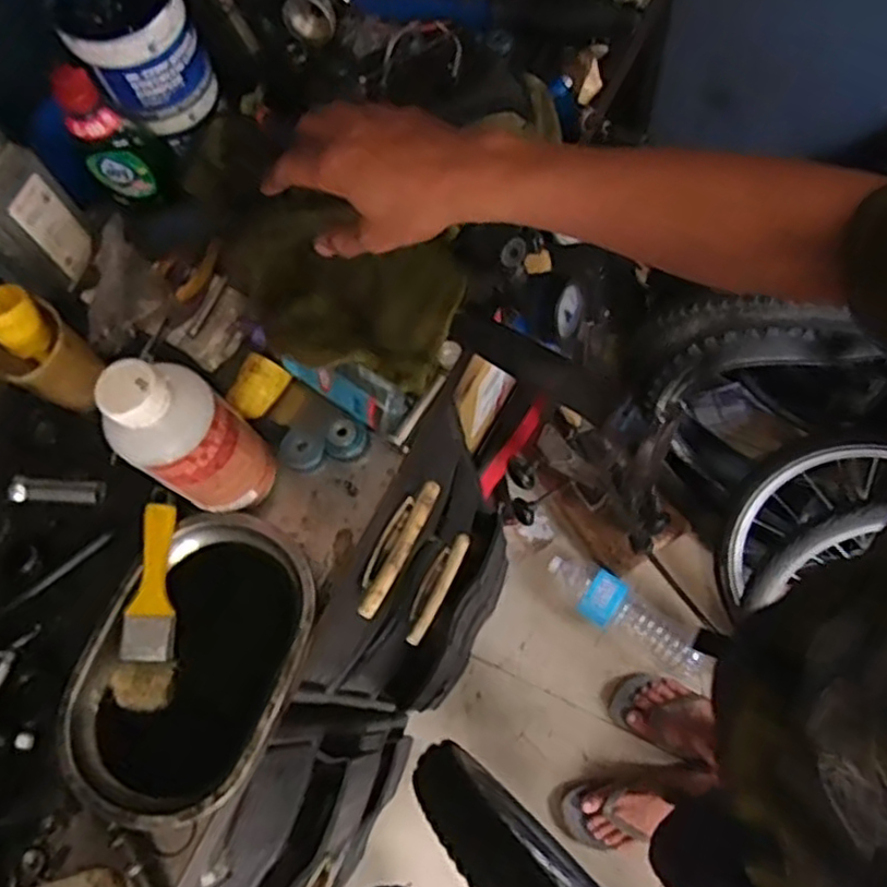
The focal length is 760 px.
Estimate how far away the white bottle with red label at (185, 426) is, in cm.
55.0
